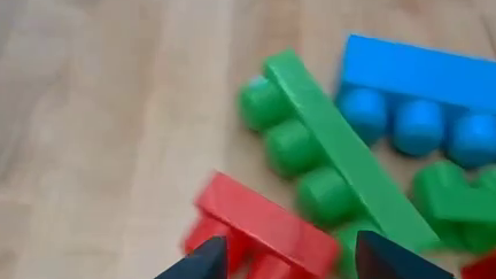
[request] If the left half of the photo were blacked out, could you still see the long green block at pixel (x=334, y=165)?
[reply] Yes.
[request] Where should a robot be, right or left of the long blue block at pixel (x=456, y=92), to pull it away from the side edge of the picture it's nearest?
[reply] Left.
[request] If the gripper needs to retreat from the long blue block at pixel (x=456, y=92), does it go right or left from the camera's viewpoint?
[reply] Left.
